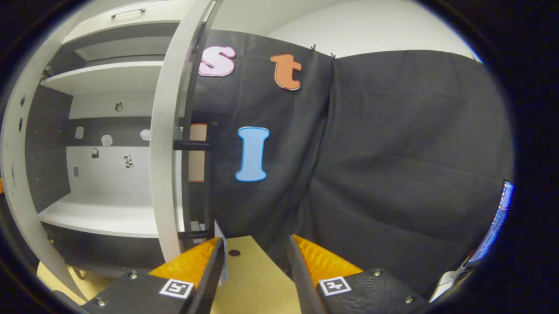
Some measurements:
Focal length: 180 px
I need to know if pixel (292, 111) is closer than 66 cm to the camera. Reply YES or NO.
NO
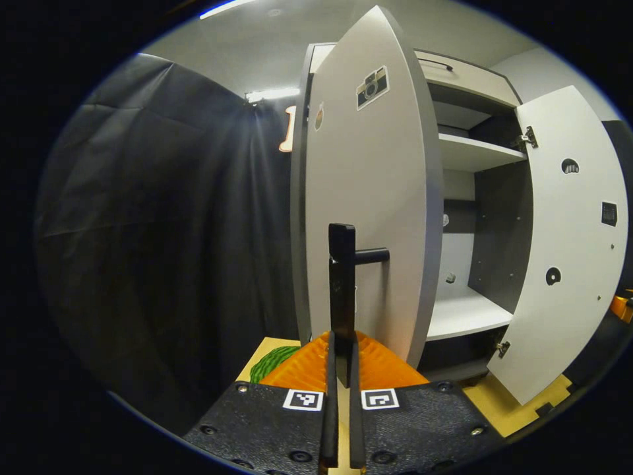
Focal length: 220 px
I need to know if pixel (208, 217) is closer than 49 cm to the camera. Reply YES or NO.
NO
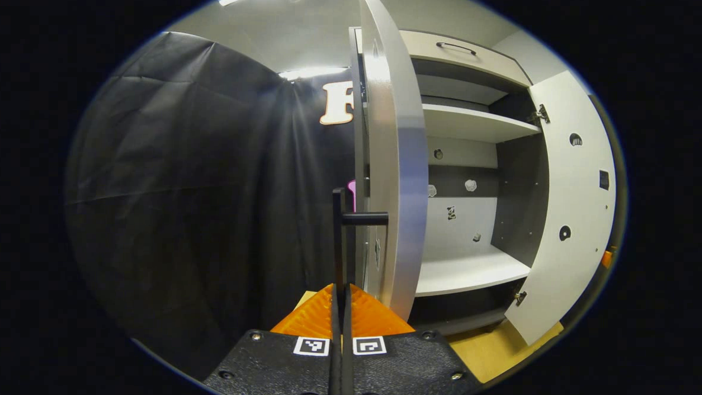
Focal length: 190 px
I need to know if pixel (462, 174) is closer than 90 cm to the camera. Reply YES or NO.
YES
